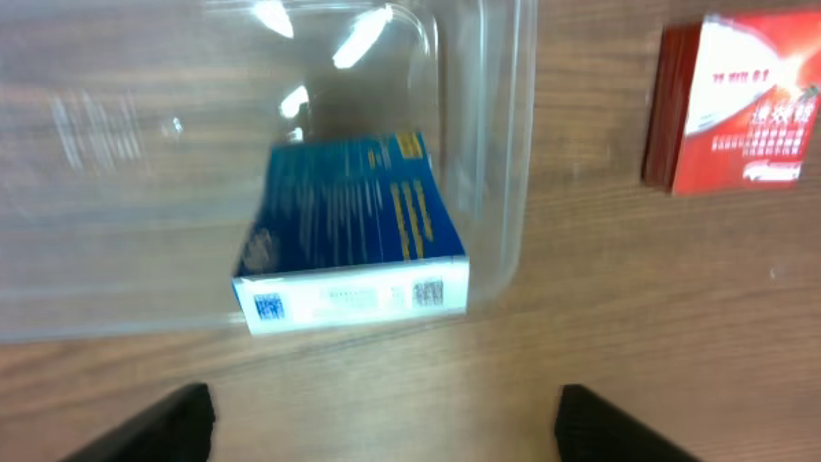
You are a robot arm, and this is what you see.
**Question:** If the robot was trying to centre the red box located at (x=733, y=112), did its aim overshoot to the right?
1. no 2. yes
**Answer:** 1. no

**Question:** If I flick the red box located at (x=733, y=112) sideways toward whichever left-or-right border of the image is closest, does it go left or right?
1. right 2. left
**Answer:** 1. right

